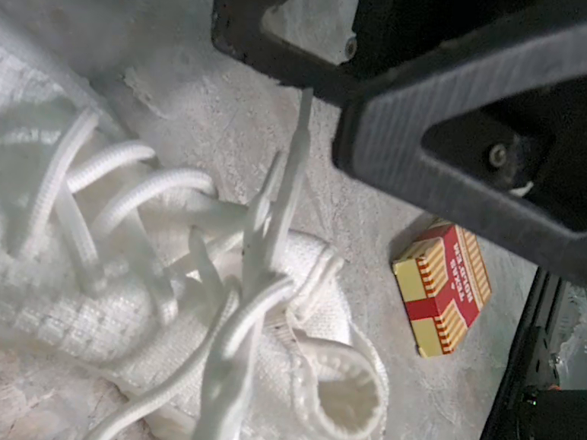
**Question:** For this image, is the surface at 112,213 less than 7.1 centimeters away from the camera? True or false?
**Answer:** False.

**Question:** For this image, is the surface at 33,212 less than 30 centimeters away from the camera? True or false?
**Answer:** True.

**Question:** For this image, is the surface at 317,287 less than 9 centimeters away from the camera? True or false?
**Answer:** False.

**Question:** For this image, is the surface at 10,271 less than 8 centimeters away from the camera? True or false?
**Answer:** False.

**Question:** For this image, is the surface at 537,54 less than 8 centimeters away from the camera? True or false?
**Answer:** False.

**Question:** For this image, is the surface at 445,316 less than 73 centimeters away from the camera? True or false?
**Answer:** True.

